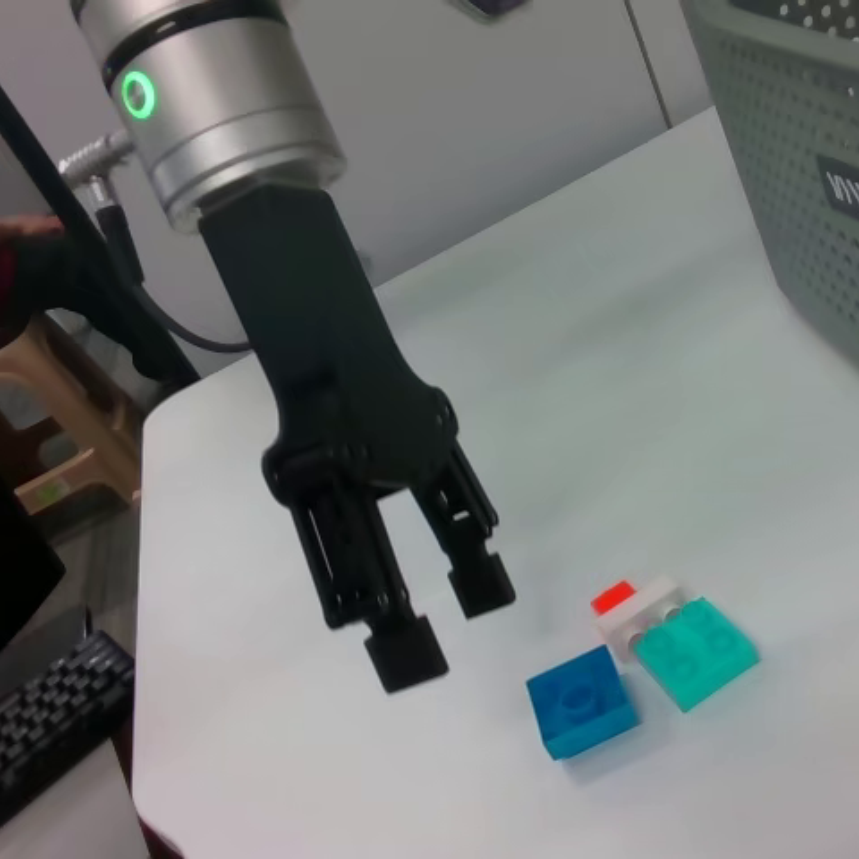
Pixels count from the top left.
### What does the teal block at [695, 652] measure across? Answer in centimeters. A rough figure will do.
3 cm

